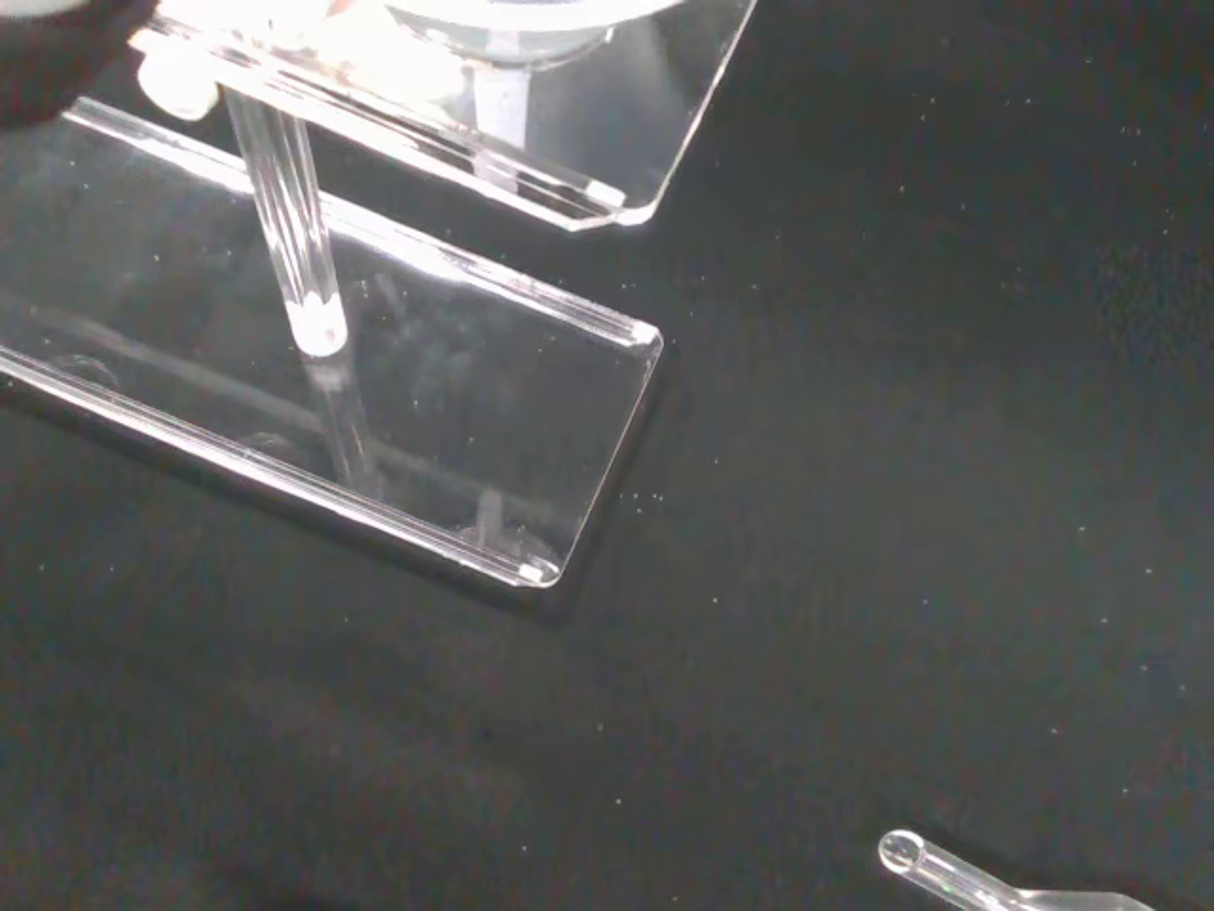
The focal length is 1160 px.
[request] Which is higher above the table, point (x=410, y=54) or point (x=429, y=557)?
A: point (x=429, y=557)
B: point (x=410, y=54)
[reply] B: point (x=410, y=54)
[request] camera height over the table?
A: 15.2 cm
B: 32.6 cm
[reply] B: 32.6 cm
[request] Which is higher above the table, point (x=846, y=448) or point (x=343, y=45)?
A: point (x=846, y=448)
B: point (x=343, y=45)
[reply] B: point (x=343, y=45)
